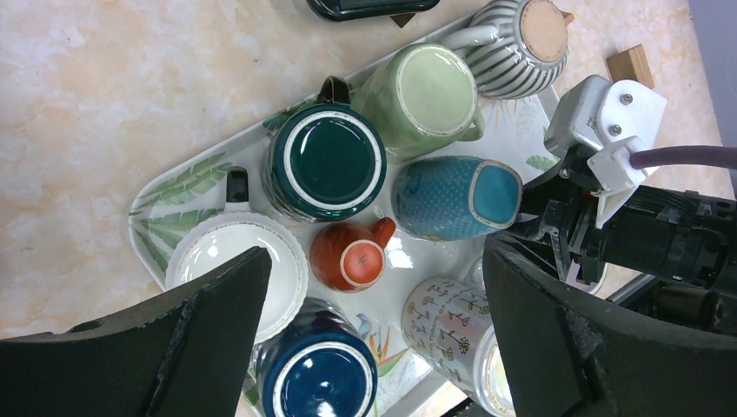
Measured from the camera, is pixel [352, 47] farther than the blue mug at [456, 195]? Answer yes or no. Yes.
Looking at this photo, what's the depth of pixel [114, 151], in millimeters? Close to 289 mm.
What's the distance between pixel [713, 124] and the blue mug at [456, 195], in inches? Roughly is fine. About 22 in, straight-line.
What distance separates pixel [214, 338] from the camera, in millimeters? It's roughly 99 mm from the lens.
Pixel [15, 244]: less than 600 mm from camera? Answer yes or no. Yes.
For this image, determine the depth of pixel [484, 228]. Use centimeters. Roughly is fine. Approximately 29 cm.
